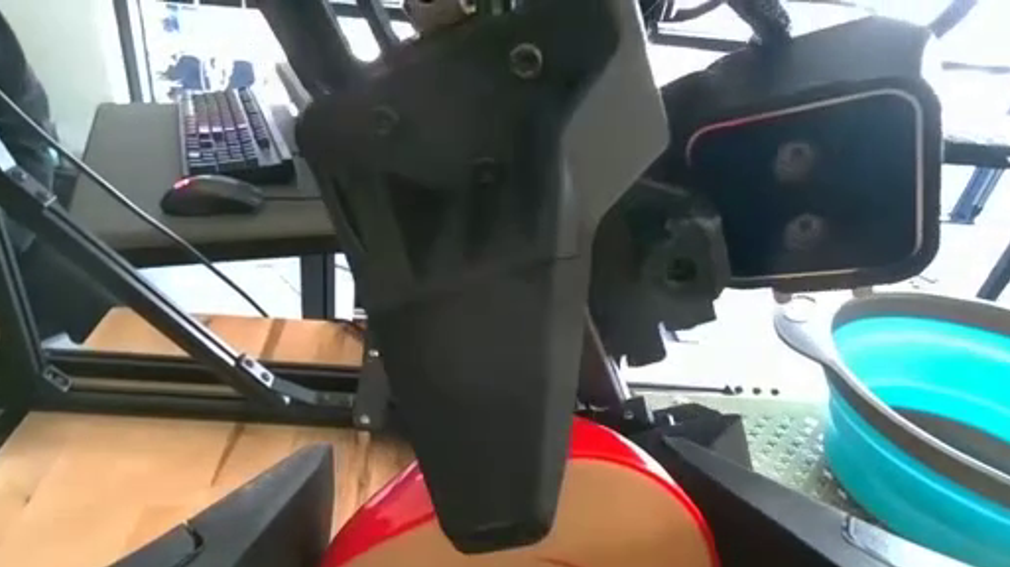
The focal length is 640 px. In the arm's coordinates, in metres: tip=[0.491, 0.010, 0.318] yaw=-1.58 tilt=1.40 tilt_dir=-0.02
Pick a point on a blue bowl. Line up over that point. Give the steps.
Blue bowl: at (940, 365)
Going straight down, the gripper lands at: (505, 461)
Offset right in the image ≈ 0.315 m
Offset up in the image ≈ 0.261 m
Image right, in the arm's axes = (cos(yaw), sin(yaw)) = (cos(-1.58), sin(-1.58)) = (-0.009, -1.000)
Image up, in the arm's axes = (-sin(yaw), cos(yaw)) = (1.000, -0.009)
Move = offset right · image right + offset up · image up = 0.315 · (-0.009, -1.000) + 0.261 · (1.000, -0.009) = (0.258, -0.317) m
Goal = tip + move = (0.491, 0.010) + (0.258, -0.317) = (0.749, -0.307) m
Distance to move = √(0.258² + (-0.317)²) = 0.409 m
Lined up already (within 0.02 m)? 0.409 ≥ 0.02, so no
